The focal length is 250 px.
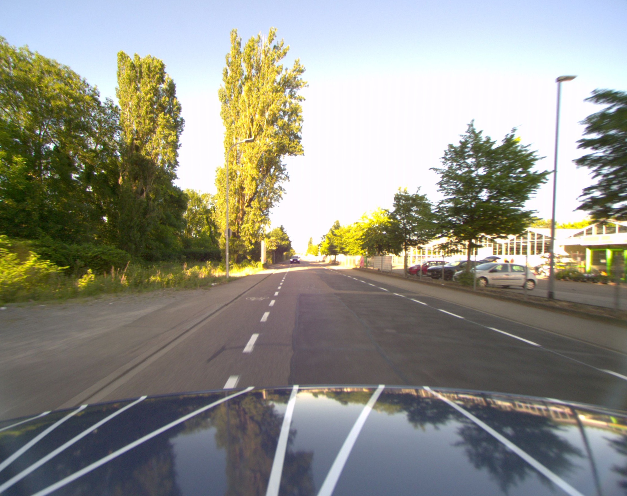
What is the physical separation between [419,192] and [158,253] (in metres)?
38.7

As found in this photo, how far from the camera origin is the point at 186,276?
47.8ft

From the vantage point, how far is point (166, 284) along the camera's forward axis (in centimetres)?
1311

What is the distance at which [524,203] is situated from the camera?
1139cm

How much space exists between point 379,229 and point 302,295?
16511mm

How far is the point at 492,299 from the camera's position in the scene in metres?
10.7

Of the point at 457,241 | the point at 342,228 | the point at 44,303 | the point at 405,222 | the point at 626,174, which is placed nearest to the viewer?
the point at 626,174

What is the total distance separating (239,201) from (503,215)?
87.6 feet

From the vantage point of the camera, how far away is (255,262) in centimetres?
3060

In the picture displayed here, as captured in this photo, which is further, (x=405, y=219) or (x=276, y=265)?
(x=276, y=265)

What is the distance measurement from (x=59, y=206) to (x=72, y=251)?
400 inches

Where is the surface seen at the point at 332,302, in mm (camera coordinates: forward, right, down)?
(9031, 644, 1940)

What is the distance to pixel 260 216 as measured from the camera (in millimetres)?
28408

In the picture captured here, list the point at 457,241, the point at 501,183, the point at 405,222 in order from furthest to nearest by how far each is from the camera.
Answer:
1. the point at 405,222
2. the point at 457,241
3. the point at 501,183

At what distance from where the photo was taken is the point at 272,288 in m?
13.2

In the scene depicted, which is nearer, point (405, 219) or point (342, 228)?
point (405, 219)

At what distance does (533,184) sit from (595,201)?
4572mm

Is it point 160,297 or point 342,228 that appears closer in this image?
point 160,297

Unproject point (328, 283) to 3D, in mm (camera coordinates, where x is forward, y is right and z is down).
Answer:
(15168, 847, 2153)

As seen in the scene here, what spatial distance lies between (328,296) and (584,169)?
26.9 ft

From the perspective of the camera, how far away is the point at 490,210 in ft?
36.3

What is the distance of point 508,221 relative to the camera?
39.1 feet

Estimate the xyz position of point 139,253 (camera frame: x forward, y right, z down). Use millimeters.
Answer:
(31840, -23085, 797)
